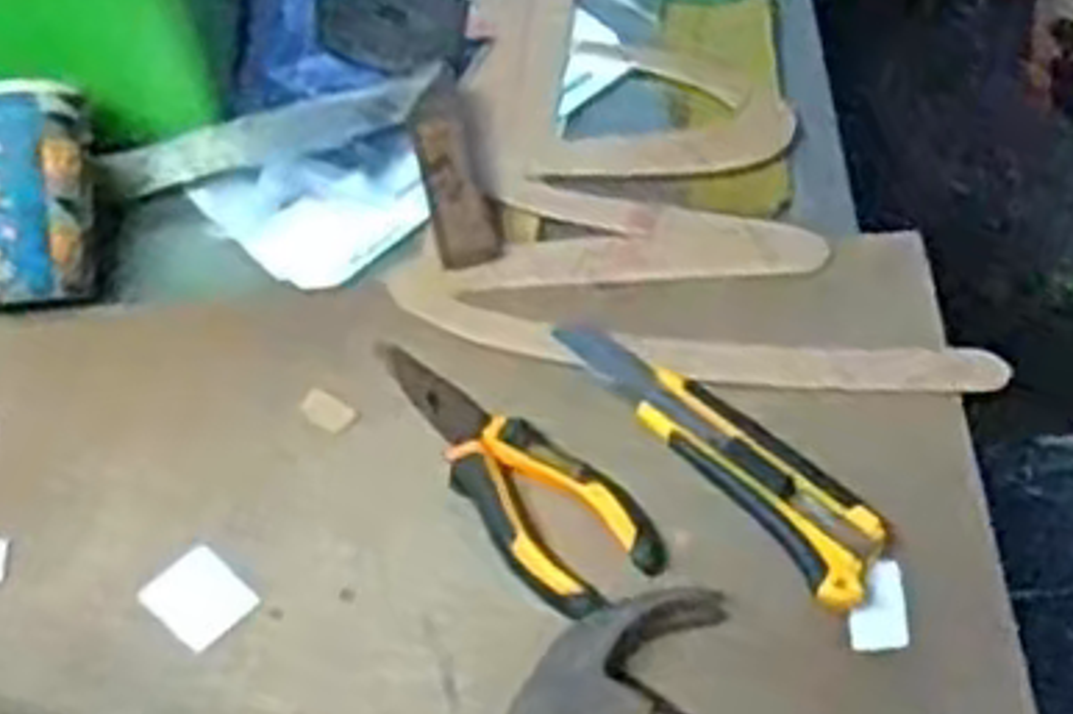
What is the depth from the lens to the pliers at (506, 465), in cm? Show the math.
Edge pixels: (380, 346), (663, 573)
True size across the view ~ 15.2 cm
Apparent size = sqrt((663 - 380)**2 + (573 - 346)**2) = 363 px
Focal length ~ 1600 px
Depth = focal length * true size / apparent size = 1600 * 15.2 / 363 = 67.0 cm
